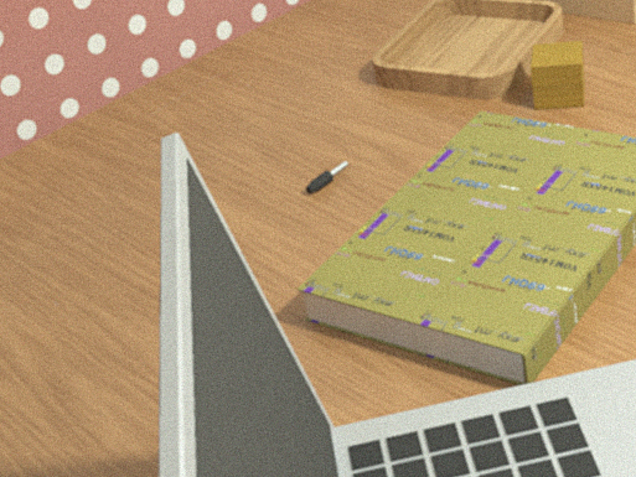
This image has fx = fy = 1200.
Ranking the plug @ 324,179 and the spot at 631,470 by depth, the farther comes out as the plug @ 324,179.
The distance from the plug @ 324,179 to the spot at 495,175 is 4.9 inches.
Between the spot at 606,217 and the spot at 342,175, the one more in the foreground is the spot at 606,217.
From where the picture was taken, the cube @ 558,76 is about 32.7 inches away.
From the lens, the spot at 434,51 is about 37.4 inches away.
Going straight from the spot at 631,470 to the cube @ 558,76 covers 14.3 inches.
